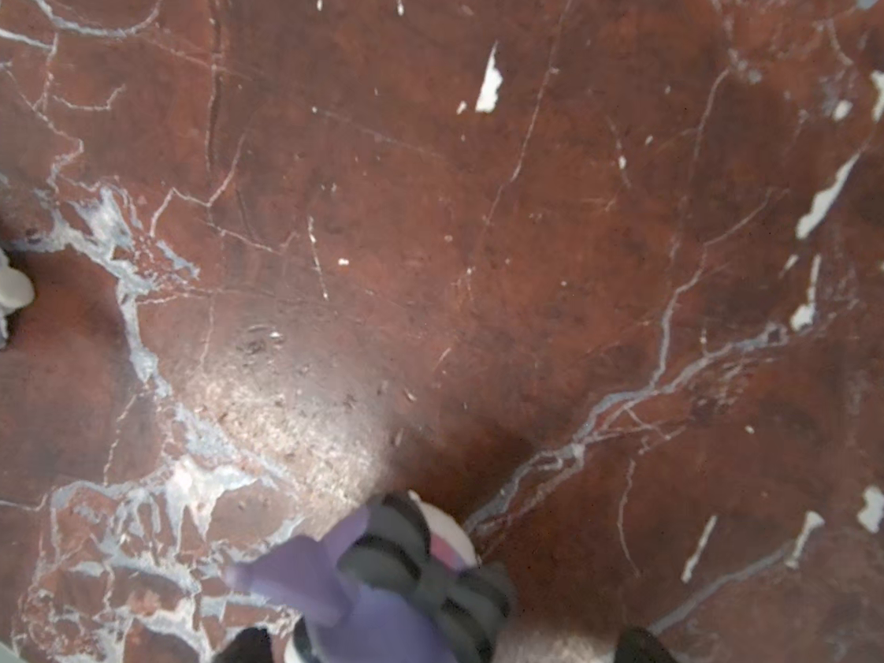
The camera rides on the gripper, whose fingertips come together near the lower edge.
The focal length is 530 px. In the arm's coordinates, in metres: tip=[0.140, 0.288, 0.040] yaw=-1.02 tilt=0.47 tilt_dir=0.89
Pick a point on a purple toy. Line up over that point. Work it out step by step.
Purple toy: at (403, 610)
Where the gripper would land: (431, 653)
Offset right in the image ≈ -0.003 m
Offset up in the image ≈ 0.010 m
Image right, in the arm's axes = (cos(yaw), sin(yaw)) = (cos(-1.02), sin(-1.02)) = (0.523, -0.852)
Image up, in the arm's axes = (-sin(yaw), cos(yaw)) = (0.852, 0.523)
Move = offset right × image right + offset up × image up = -0.003 × (0.523, -0.852) + 0.010 × (0.852, 0.523) = (0.007, 0.008) m
New position = tip + move = (0.140, 0.288) + (0.007, 0.008) = (0.147, 0.296) m
Length of the move = √(0.007² + 0.008²) = 0.011 m
Lined up to begin with (within 0.02 m)? 0.011 < 0.02, so yes
